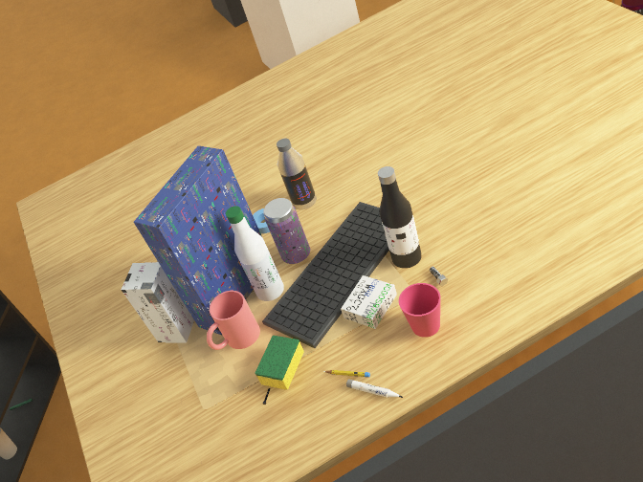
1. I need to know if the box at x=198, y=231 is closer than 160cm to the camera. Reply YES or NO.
YES
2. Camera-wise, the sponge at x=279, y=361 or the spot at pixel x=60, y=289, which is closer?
Between the sponge at x=279, y=361 and the spot at pixel x=60, y=289, the one more in the foreground is the sponge at x=279, y=361.
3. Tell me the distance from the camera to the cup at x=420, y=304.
The distance from the camera to the cup at x=420, y=304 comes out to 129cm.
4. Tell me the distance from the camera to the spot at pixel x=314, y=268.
Measured from the camera, the spot at pixel x=314, y=268 is 143cm away.
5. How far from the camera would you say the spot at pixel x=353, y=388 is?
The distance from the camera to the spot at pixel x=353, y=388 is 123cm.
